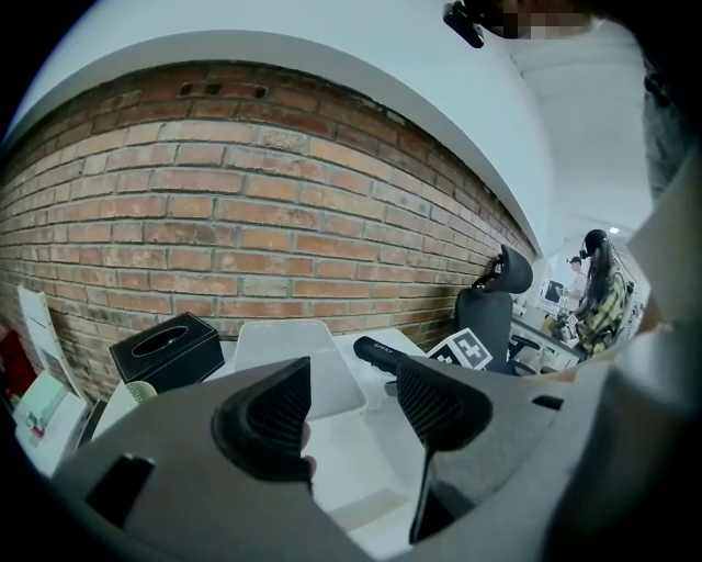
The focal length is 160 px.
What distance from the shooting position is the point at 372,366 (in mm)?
400

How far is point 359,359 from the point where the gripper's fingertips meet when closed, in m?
0.350

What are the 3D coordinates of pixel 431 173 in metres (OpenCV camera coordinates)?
(0.264, -0.351, 0.470)

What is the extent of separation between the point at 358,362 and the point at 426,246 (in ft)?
1.450

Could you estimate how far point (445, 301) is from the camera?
713 mm

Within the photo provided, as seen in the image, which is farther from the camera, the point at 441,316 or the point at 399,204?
the point at 441,316

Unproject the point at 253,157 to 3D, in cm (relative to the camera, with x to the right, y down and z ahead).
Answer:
(-21.2, -25.8, 27.4)

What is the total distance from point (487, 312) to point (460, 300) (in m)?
0.194

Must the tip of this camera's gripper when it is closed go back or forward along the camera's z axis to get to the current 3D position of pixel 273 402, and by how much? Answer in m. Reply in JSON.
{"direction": "back", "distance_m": 0.058}

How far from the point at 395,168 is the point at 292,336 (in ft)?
1.688

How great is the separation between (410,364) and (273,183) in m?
0.399

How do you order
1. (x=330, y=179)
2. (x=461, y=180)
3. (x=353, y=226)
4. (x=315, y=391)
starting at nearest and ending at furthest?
1. (x=315, y=391)
2. (x=330, y=179)
3. (x=353, y=226)
4. (x=461, y=180)

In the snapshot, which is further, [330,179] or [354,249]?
[354,249]

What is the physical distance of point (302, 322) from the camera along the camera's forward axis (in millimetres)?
391

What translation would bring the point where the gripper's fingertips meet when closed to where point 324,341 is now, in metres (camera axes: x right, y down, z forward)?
(-0.070, 0.084, 0.228)

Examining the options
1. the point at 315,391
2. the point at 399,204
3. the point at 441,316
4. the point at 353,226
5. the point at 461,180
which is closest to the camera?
the point at 315,391

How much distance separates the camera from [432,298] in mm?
659

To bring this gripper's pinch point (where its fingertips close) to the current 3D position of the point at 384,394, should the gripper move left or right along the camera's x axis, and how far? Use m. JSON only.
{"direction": "right", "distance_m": 0.061}

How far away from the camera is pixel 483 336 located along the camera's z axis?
48.1cm

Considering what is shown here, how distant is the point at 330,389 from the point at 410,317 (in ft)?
1.588

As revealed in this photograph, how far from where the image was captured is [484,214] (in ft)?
2.211

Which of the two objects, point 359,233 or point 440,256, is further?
point 440,256

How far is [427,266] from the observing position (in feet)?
1.918

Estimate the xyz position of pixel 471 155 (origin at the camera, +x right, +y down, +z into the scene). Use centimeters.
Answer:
(39.2, -40.9, 40.1)

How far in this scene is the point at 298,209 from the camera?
0.351 meters

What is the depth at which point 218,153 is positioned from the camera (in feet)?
0.780

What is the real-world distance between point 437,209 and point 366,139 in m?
0.333
